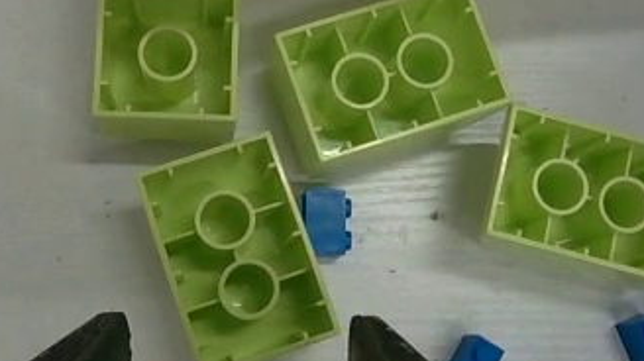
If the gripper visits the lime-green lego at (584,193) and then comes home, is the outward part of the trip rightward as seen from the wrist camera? yes
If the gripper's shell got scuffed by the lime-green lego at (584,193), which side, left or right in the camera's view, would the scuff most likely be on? right
